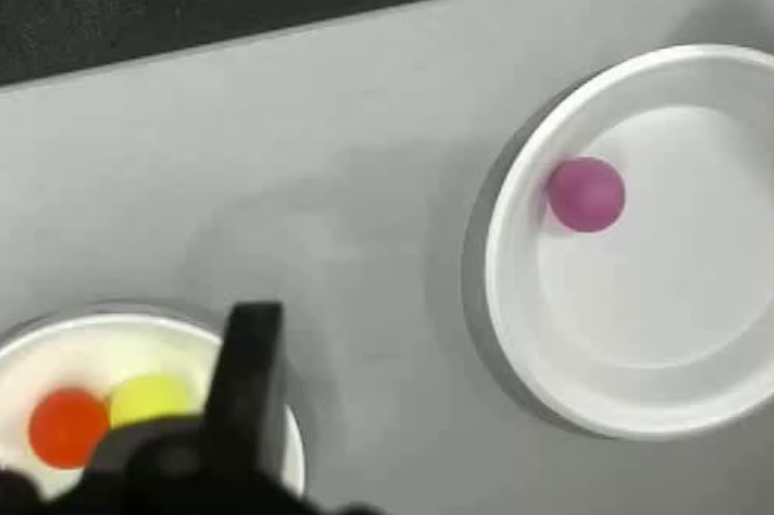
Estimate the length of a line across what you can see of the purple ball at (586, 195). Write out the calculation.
Actual span ≈ 4.0 cm
Edge pixels: (546, 195), (625, 195)
Apparent span = 625 - 546 = 79 px
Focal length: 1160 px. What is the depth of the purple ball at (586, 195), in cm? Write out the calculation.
Depth = focal length × actual span / apparent span = 1160 × 4.0 / 79 = 58.7 cm
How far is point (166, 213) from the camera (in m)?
0.583
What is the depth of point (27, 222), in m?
0.569
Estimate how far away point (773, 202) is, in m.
0.654
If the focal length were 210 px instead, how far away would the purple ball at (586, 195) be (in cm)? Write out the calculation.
Depth = focal length × actual span / apparent span = 210 × 4.0 / 79 = 10.6 cm
